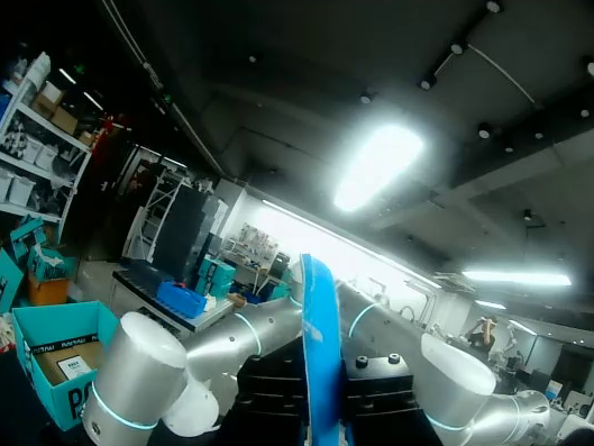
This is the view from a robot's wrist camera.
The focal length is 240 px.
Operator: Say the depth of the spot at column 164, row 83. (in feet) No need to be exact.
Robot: 8 feet
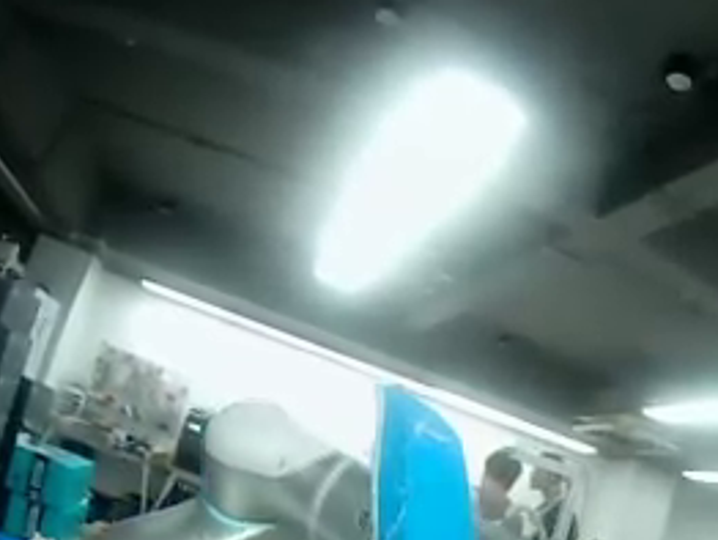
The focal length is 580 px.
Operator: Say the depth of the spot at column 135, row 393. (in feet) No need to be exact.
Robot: 17 feet
